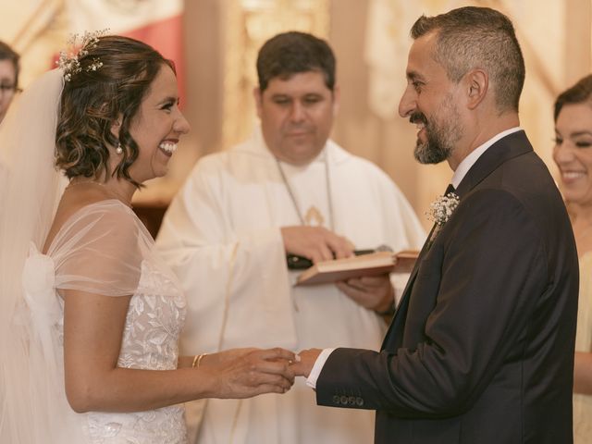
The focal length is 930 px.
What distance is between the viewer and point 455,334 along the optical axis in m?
2.53

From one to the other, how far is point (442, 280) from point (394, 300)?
1888 millimetres

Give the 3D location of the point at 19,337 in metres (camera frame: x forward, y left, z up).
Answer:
(2.97, 0.89, -0.37)

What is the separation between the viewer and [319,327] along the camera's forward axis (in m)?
4.42

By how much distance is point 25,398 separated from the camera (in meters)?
2.97

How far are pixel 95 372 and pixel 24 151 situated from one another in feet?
2.79

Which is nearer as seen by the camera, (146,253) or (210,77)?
(146,253)

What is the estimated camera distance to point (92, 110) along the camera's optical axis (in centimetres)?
304

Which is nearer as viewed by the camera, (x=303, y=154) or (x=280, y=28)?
(x=303, y=154)

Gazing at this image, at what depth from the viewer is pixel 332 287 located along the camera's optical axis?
448 cm

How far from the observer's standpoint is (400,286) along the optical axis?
4469 mm

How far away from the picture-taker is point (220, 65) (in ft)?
23.8

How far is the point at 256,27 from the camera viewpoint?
7168mm

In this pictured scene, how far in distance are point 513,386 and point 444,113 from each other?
84cm

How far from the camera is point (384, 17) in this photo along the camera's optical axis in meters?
7.37

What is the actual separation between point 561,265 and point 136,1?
5.04 m

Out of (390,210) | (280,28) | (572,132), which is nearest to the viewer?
(572,132)

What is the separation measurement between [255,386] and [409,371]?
677 mm

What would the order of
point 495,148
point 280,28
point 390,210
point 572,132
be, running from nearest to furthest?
point 495,148
point 572,132
point 390,210
point 280,28

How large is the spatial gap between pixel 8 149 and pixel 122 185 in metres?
0.43

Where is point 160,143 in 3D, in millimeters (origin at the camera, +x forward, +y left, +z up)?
(3176, 464, 268)

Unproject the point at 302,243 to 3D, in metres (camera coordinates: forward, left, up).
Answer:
(4.25, -0.03, -0.10)

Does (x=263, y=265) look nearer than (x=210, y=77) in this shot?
Yes
